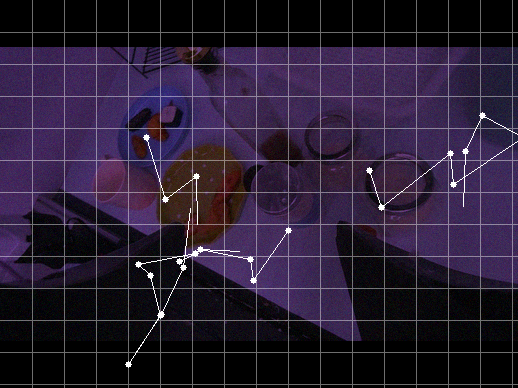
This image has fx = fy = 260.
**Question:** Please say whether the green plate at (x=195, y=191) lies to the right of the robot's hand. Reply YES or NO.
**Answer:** NO

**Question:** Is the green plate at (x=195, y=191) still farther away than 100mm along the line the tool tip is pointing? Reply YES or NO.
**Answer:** YES

